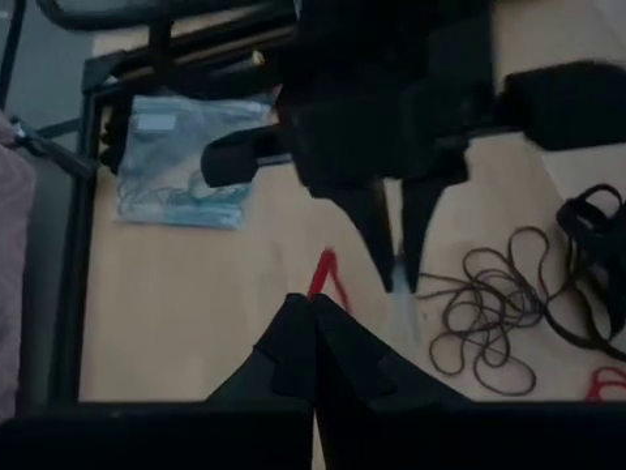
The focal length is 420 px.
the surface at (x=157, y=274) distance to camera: 42 centimeters
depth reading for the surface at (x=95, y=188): 48 centimeters
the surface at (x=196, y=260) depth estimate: 42 centimeters
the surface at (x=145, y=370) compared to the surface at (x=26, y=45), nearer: the surface at (x=145, y=370)
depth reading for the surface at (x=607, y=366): 33 centimeters
